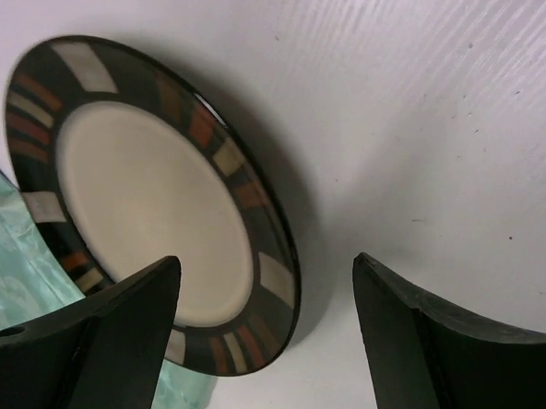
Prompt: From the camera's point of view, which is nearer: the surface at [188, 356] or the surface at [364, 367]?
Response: The surface at [364, 367].

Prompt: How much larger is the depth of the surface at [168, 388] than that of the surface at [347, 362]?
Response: 0.122 meters.

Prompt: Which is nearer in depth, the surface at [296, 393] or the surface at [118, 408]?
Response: The surface at [118, 408].

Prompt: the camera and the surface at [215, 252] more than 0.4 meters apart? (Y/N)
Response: N.

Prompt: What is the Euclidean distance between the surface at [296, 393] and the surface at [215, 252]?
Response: 0.123 meters.

